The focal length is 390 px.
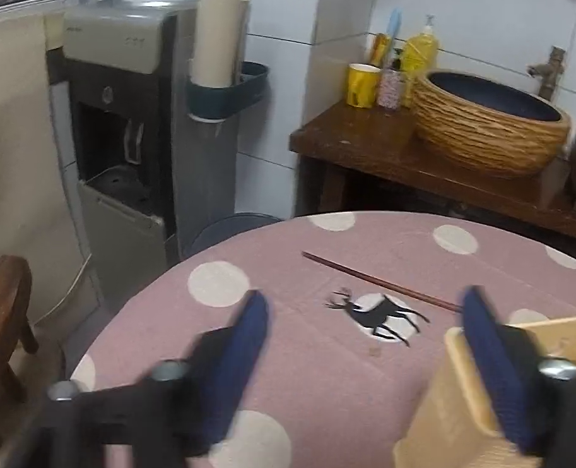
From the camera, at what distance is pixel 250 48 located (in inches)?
31.55

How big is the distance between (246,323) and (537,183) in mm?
814

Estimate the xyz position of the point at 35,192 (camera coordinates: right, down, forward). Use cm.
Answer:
(-60.8, -7.8, 77.4)

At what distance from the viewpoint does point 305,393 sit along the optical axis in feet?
1.08

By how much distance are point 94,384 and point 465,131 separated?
71.0cm

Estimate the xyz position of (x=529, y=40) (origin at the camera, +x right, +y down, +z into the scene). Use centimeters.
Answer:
(65.0, -53.4, 81.5)

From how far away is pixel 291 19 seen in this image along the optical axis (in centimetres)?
72.5

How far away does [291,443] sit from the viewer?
290mm

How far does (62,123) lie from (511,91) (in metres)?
1.13

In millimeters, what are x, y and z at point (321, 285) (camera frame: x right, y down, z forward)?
(37, 60, 443)

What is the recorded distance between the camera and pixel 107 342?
0.35 meters

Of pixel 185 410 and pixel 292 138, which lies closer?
pixel 185 410

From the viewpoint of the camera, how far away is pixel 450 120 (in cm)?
67.4

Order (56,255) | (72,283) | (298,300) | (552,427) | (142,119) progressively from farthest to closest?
(72,283) → (56,255) → (142,119) → (298,300) → (552,427)

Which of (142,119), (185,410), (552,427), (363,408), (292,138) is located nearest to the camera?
(552,427)

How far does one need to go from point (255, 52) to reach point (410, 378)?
0.73m

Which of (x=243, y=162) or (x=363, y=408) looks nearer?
(x=363, y=408)

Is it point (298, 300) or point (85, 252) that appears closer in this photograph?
point (298, 300)

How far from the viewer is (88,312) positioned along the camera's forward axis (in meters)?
1.07

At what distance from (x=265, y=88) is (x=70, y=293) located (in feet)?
2.54

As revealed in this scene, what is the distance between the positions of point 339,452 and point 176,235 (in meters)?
0.66

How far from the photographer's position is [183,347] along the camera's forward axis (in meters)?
0.36

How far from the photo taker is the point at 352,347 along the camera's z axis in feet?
1.23
